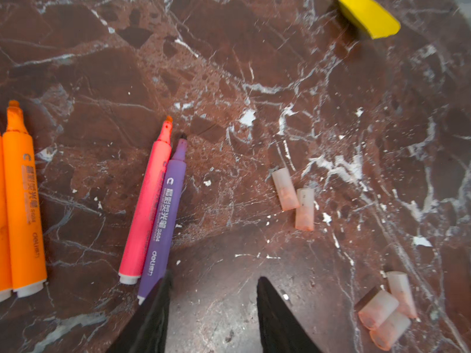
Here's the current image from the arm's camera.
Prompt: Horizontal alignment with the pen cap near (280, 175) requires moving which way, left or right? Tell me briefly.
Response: Hmm, right.

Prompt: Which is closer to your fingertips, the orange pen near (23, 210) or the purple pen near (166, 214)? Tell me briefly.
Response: The nearer one: the purple pen.

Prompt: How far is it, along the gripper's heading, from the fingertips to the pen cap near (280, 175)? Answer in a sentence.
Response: That'd be 0.104 metres.

